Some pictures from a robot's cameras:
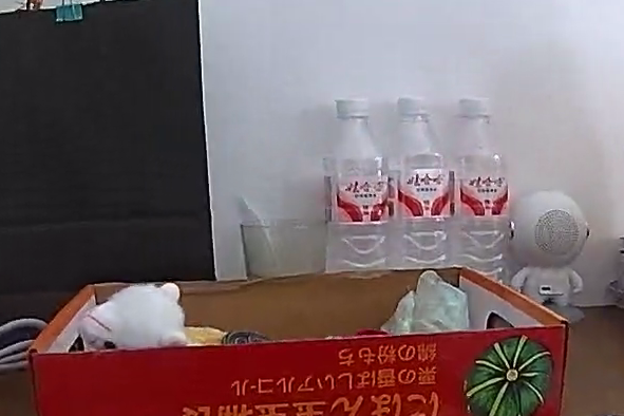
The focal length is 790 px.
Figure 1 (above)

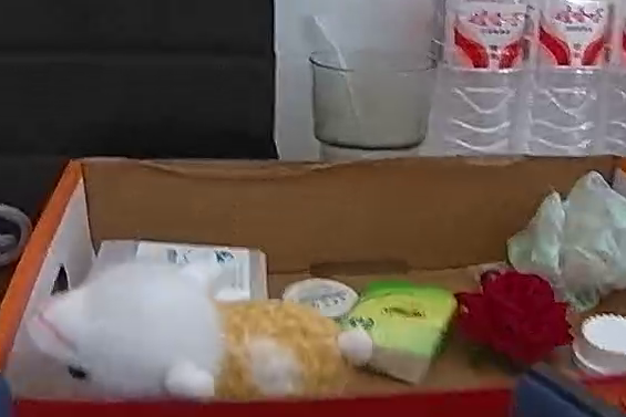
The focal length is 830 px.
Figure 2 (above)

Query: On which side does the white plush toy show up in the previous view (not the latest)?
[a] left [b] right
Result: [a] left
